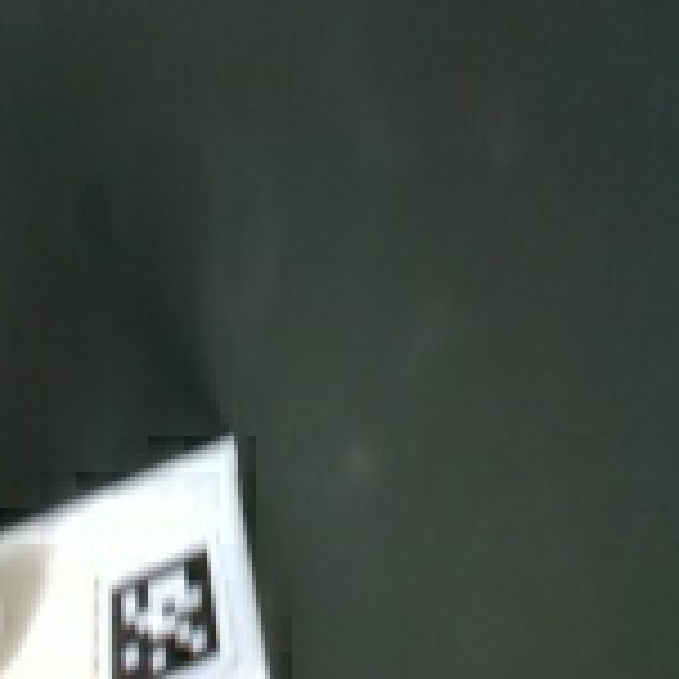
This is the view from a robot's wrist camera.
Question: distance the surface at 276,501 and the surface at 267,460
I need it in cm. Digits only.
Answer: 0.7

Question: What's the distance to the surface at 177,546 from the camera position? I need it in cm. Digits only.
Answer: 15.2

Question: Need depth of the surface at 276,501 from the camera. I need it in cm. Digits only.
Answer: 17.7

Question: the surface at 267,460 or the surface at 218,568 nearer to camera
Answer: surface at 218,568

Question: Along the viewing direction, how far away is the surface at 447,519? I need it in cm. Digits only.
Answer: 19.3

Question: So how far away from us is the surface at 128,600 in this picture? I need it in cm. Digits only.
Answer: 14.5

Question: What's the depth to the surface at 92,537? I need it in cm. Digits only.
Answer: 15.7

